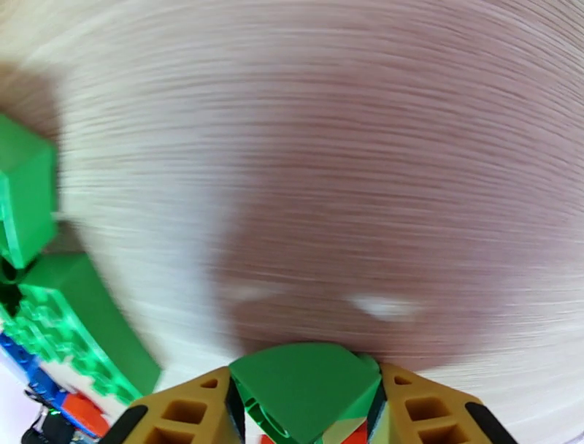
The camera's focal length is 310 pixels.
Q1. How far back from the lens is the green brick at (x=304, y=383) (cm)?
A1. Maybe 7.4 cm.

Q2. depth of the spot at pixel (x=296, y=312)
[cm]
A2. It's roughly 7.9 cm from the lens.

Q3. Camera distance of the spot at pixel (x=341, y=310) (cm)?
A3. 7.7 cm.

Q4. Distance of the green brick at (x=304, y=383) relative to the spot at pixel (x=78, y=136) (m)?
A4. About 0.088 m, straight-line.

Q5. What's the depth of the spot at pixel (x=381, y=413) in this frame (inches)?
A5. It's 2.6 in away.

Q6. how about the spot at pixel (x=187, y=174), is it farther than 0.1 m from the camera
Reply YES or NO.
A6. NO

